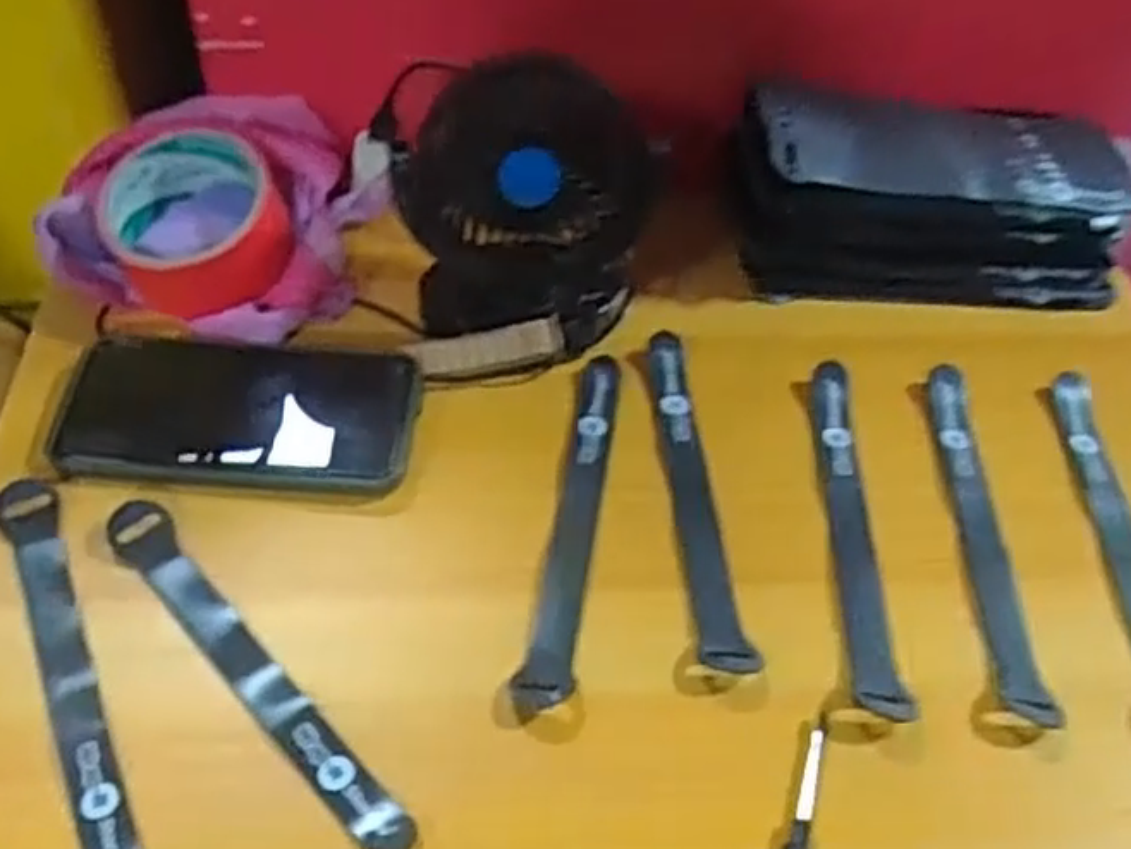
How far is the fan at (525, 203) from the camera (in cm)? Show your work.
Edge pixels: (564, 57), (566, 353)
Real size ≈ 14.4 cm
Apparent size = √((566 − 564)² + (353 − 57)²) = 296 px
Focal length ≈ 1140 px
Distance = focal length × real size ÷ apparent size = 1140 × 14.4 ÷ 296 = 55.5 cm
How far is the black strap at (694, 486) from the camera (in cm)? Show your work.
Edge pixels: (650, 337), (736, 673)
Real size ≈ 16.0 cm
Apparent size = √((736 − 650)² + (673 − 337)²) = 347 px
Distance = focal length × real size ÷ apparent size = 1140 × 16.0 ÷ 347 = 52.6 cm
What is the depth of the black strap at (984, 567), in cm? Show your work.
Edge pixels: (931, 368), (1039, 725)
Real size ≈ 16.9 cm
Apparent size = √((1039 − 931)² + (725 − 368)²) = 373 px
Distance = focal length × real size ÷ apparent size = 1140 × 16.9 ÷ 373 = 51.7 cm
